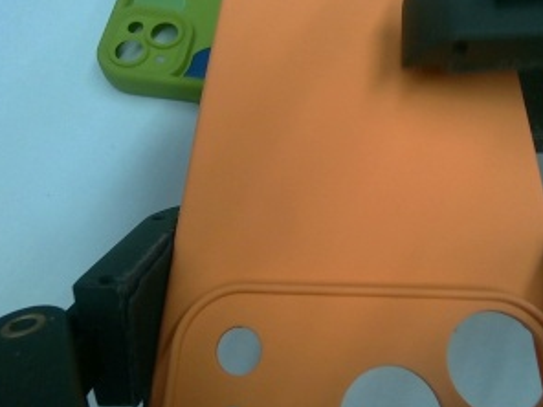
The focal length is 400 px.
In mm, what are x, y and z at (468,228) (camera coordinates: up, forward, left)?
(-5, 70, -36)

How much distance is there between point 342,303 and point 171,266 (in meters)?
0.032

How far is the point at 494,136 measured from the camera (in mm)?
75

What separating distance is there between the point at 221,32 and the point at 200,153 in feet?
0.098

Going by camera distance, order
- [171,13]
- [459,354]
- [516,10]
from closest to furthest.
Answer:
[516,10] → [459,354] → [171,13]

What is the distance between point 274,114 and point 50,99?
0.154 meters

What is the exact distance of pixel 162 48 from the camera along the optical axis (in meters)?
0.186

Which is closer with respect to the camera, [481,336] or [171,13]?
[481,336]

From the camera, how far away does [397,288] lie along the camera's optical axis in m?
0.068

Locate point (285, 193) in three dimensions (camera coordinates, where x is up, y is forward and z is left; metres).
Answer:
(0.002, 0.076, -0.003)

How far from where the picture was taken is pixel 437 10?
0.207 feet

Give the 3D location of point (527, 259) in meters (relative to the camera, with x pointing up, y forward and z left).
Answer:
(-0.010, 0.067, -0.046)

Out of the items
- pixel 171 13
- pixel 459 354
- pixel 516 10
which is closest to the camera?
pixel 516 10

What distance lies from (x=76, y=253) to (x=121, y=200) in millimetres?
27

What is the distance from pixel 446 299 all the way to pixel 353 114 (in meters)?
0.040

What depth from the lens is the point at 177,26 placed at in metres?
0.190

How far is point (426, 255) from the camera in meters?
0.069

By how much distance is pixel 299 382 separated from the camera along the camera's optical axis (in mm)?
66

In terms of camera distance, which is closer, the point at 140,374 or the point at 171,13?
the point at 140,374

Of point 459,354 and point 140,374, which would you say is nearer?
point 140,374

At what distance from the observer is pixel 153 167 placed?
180mm

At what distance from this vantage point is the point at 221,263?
73mm

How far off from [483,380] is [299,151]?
5.06 inches
